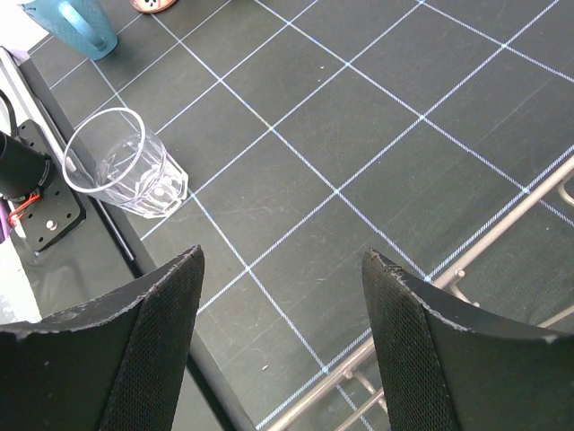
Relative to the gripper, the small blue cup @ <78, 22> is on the left.
